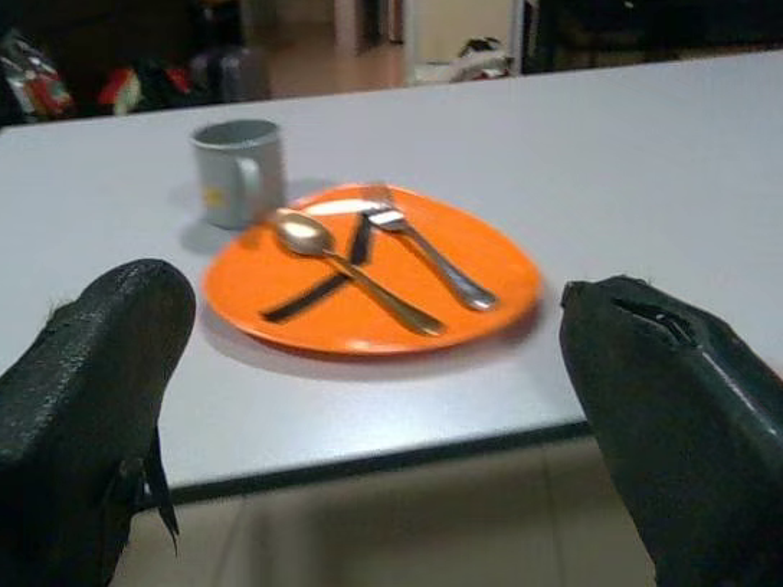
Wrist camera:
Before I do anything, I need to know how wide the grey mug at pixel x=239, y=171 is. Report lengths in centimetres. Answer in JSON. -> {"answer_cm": 6.8}
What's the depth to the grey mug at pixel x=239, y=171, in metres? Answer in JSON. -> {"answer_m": 0.452}
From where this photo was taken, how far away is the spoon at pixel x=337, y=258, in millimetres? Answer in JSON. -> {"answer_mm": 421}
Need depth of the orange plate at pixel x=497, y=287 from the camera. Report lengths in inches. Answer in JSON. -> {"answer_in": 15.4}
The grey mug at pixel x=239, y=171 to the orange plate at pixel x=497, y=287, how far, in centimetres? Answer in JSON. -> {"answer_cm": 20.7}
